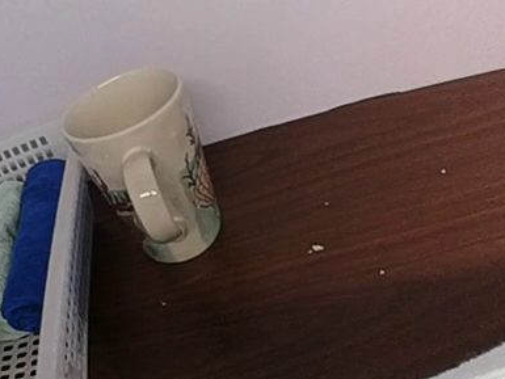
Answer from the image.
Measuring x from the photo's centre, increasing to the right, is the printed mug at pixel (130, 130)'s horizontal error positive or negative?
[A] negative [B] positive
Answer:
A
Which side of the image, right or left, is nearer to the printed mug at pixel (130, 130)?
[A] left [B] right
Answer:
A
